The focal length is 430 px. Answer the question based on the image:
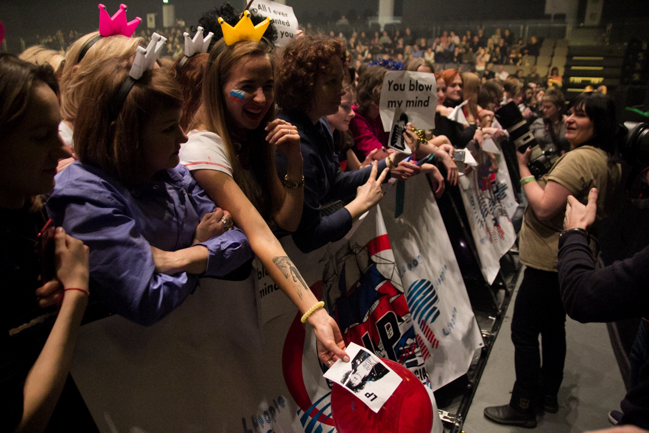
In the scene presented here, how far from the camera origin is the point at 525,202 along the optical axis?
260 inches

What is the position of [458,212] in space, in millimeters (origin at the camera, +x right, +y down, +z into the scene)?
(1152, -30, 3721)

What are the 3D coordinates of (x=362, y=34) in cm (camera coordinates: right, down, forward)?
(83, -396, 948)

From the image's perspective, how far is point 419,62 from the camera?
386 cm

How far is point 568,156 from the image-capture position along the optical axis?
2.29m

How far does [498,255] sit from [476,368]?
4.91 feet

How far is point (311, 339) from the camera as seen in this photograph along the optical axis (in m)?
1.84

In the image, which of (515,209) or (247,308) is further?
(515,209)

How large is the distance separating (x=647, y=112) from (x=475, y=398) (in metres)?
1.88

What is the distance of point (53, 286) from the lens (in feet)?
3.21

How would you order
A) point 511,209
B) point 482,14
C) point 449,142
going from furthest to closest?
point 482,14 > point 511,209 > point 449,142

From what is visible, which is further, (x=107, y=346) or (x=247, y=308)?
(x=247, y=308)

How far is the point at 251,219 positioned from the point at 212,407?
2.04 feet

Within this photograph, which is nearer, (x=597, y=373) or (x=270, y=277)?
(x=270, y=277)

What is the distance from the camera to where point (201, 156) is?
148 centimetres

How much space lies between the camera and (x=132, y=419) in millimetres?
1235

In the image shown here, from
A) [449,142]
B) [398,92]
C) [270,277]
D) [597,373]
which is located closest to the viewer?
[270,277]

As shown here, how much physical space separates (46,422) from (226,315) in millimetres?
628

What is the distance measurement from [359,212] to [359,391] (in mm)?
912

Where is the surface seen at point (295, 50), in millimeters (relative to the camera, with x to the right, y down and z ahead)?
(-133, -750, 1958)

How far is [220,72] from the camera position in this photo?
1627 millimetres

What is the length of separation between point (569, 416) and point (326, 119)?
2.29 metres

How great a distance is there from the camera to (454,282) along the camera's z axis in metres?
2.99
